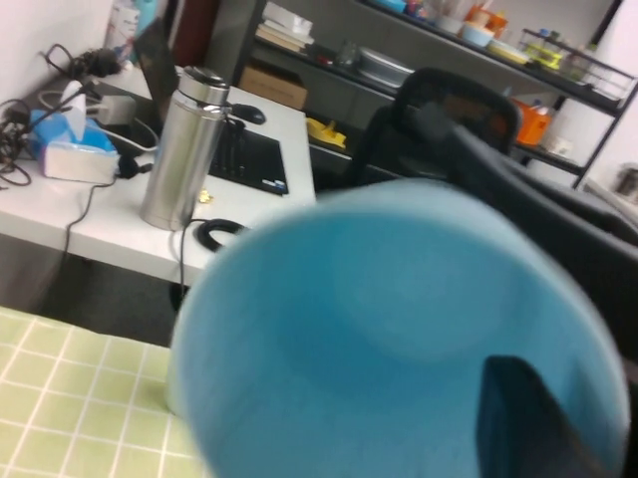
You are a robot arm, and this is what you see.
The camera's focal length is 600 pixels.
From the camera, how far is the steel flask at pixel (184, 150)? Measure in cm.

77.1 cm.

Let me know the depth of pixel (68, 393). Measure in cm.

51.5 cm.

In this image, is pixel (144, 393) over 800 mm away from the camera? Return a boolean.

False

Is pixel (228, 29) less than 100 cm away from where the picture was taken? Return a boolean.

False

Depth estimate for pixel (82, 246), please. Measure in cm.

72.1 cm.

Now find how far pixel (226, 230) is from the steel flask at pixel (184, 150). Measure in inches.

5.3 in.

